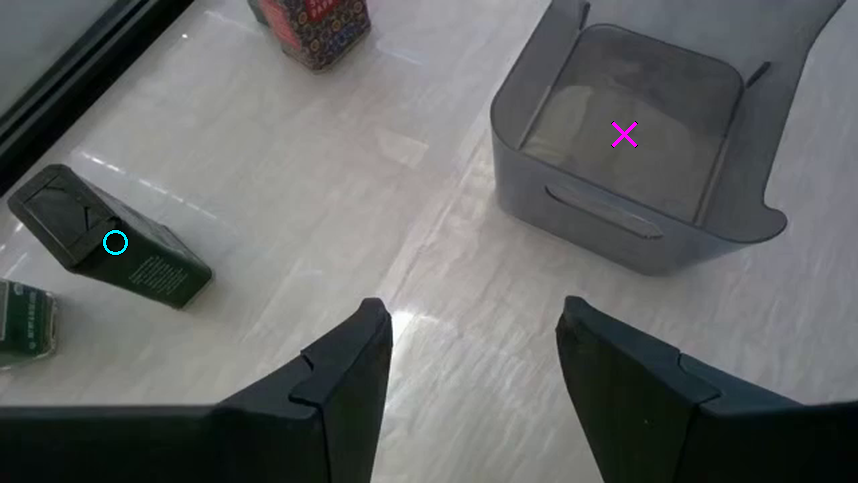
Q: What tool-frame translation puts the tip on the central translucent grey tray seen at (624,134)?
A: right by 4.7 in; up by 1.0 in; forward by 8.0 in
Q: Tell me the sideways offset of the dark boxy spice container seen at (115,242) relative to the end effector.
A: left by 6.2 in
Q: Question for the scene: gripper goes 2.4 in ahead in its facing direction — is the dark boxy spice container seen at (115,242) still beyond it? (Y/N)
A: Y
